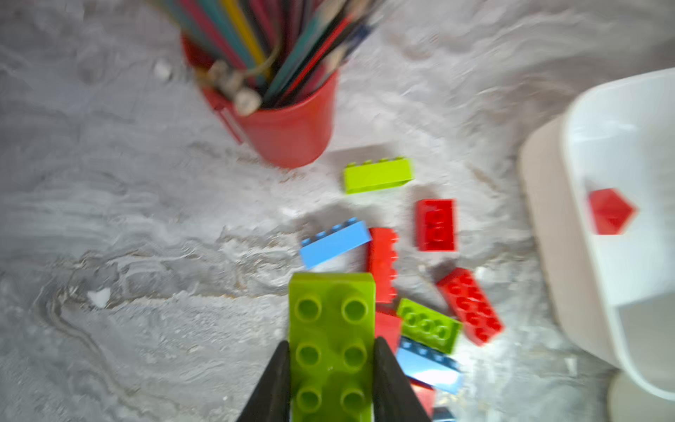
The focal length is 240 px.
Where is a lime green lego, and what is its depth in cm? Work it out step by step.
Location: (331, 299)
Opposite edges: (290, 347), (373, 347)
Apparent size = 373 - 290 = 83 px
Real size ≈ 3.0 cm
Depth = focal length × real size / apparent size = 240 × 3.0 / 83 = 8.7 cm
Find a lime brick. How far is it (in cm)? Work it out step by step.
Location: (432, 328)
Opposite edges: (397, 314), (456, 339)
Apparent size = √((456 - 397)² + (339 - 314)²) = 64 px
Real size ≈ 6.2 cm
Depth = focal length × real size / apparent size = 240 × 6.2 / 64 = 23.2 cm
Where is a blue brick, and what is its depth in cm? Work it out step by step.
Location: (348, 235)
Opposite edges: (301, 257), (366, 226)
Apparent size = √((366 - 301)² + (257 - 226)²) = 72 px
Real size ≈ 6.5 cm
Depth = focal length × real size / apparent size = 240 × 6.5 / 72 = 21.7 cm
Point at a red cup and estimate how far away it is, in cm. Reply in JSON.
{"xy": [289, 134], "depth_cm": 17.0}
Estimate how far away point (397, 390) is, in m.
0.07
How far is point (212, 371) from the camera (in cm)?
23.2
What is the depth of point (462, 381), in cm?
24.2
